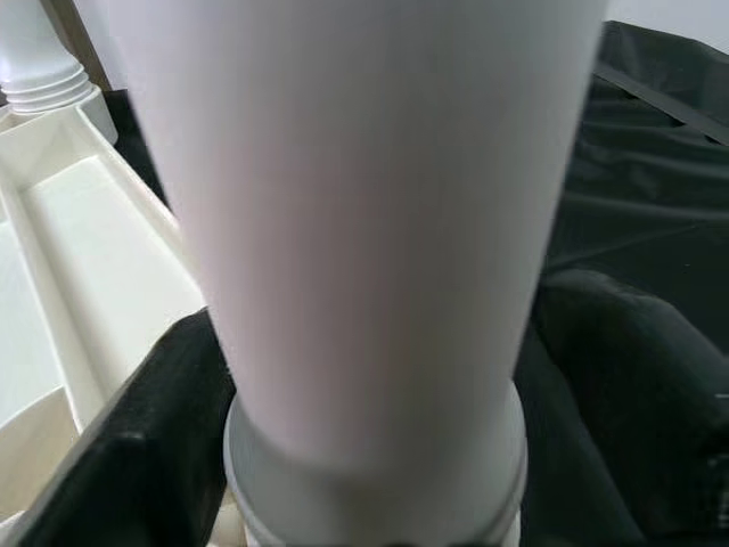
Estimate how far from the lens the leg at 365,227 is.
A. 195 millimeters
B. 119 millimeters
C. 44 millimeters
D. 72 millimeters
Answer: C
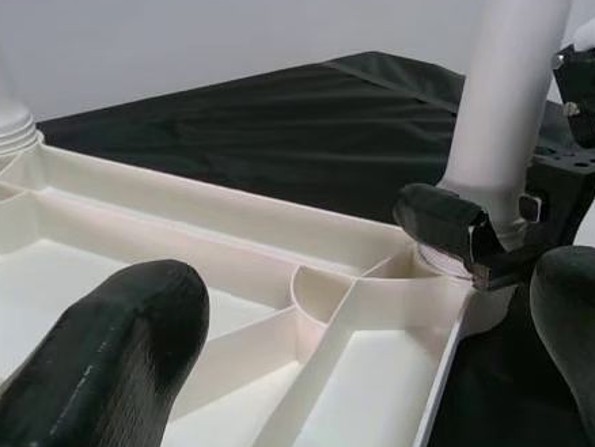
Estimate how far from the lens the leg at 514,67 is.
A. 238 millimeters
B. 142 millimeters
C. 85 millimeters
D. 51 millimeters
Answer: A
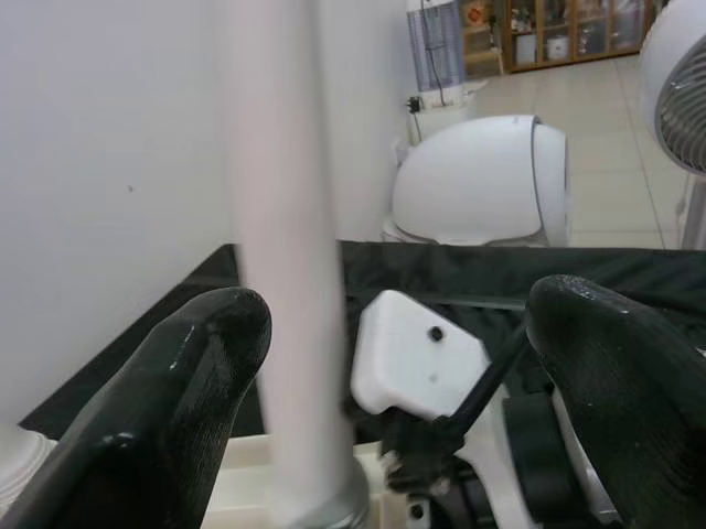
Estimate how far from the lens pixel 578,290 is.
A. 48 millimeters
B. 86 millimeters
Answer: B
